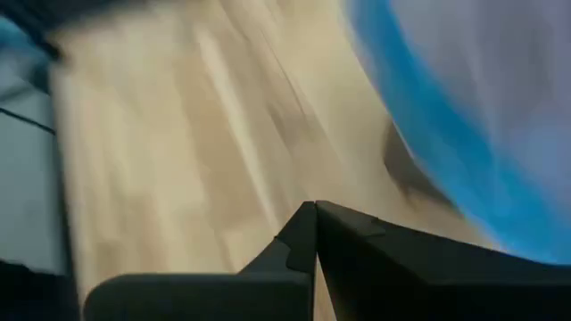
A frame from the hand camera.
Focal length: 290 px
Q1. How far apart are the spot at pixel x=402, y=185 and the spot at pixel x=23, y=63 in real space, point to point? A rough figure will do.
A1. 482 millimetres.

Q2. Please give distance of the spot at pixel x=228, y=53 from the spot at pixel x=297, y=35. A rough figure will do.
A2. 84 millimetres.

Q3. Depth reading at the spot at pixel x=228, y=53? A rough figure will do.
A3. 342 millimetres.

